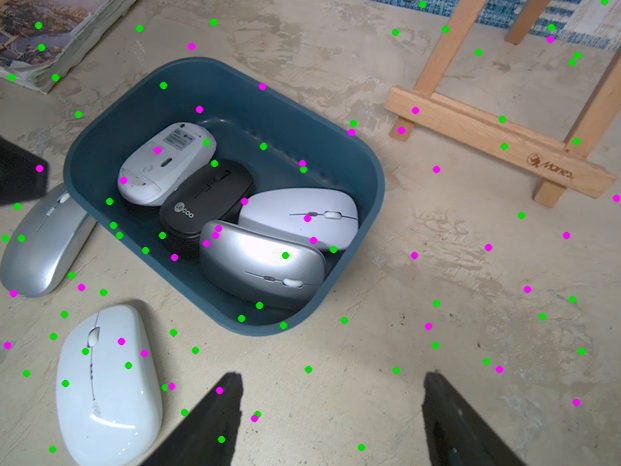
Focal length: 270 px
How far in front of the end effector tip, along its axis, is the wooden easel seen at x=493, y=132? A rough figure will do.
~0.18 m.
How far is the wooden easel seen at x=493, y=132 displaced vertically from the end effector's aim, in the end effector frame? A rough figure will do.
0.06 m up.
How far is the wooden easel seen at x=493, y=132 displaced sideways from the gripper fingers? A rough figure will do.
0.13 m to the right.
